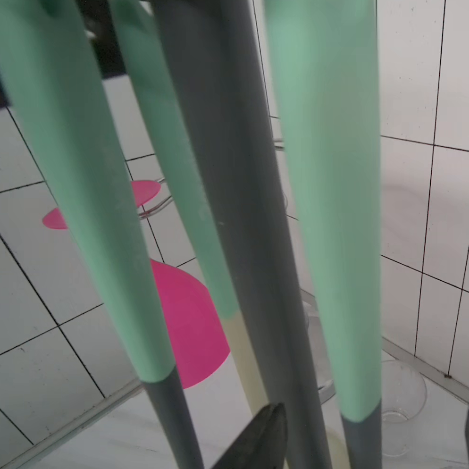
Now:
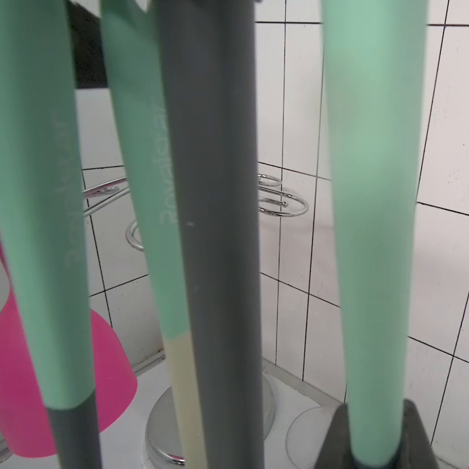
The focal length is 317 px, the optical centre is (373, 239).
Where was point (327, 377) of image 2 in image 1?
[401, 332]
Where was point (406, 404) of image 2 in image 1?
moved
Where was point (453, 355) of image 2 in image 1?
out of view
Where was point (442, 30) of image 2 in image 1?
out of view
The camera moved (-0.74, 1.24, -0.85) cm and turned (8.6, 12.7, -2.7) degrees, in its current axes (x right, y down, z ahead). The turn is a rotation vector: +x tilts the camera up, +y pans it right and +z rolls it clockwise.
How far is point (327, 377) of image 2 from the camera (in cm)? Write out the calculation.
In image 1: (401, 332)
Lens distortion: small, but non-square pixels can throw off triangulation
Estimated depth: about 48.1 cm
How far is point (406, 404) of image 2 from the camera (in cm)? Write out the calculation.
In image 1: it moved, so can't triangulate
Estimated depth: about 9.0 cm
